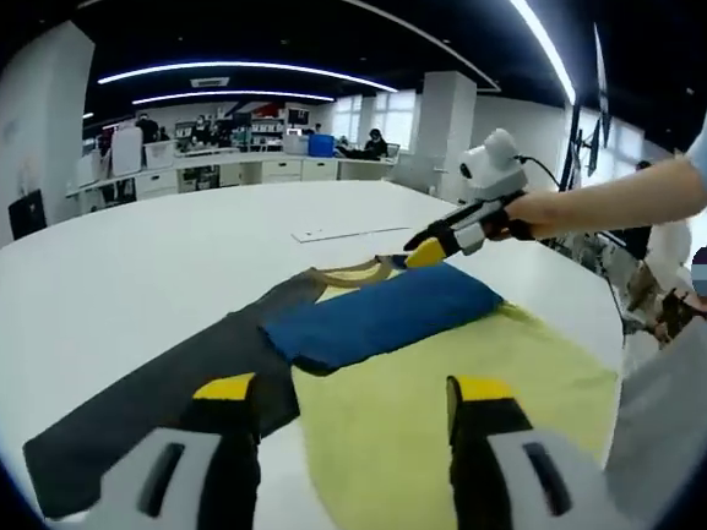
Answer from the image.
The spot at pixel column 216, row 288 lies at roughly 0.318 metres from the camera.
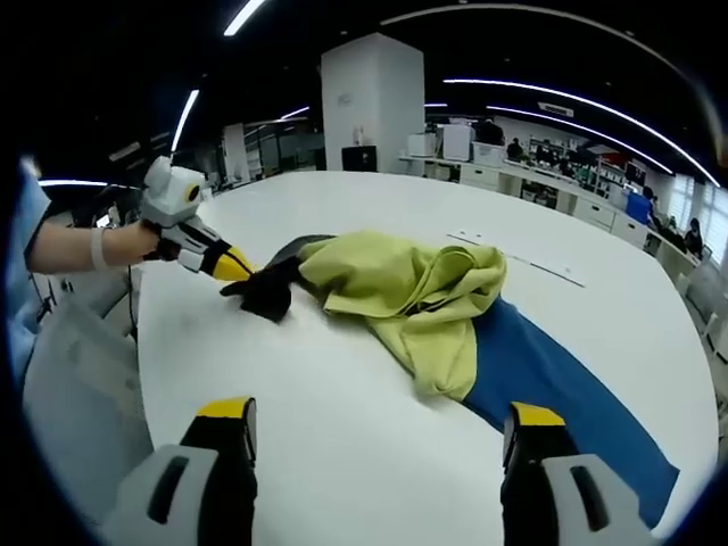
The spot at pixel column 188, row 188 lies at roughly 0.201 metres from the camera.
